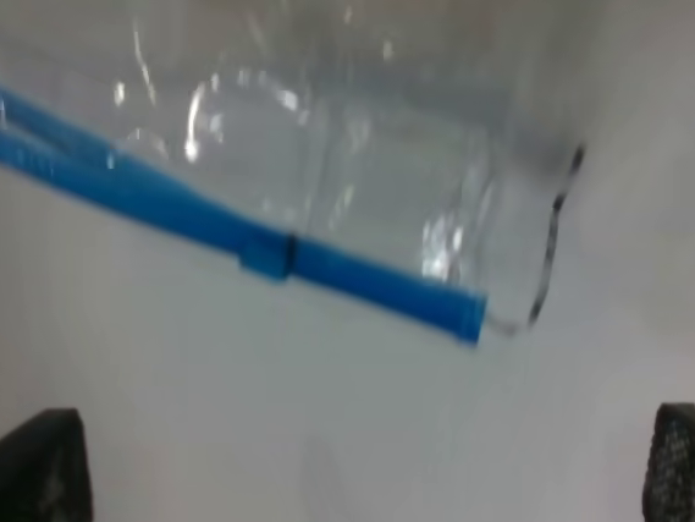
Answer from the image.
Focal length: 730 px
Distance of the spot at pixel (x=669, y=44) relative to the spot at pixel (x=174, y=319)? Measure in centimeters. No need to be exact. 17 cm
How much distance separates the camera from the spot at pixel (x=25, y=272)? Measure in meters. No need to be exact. Somewhere near 0.30 m.
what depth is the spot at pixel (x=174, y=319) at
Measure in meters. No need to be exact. It's roughly 0.25 m from the lens.
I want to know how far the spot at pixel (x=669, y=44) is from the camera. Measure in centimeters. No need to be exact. The camera is 16 cm from the spot at pixel (x=669, y=44).
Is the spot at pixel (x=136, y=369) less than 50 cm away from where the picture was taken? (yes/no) yes
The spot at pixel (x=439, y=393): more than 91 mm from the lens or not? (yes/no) yes
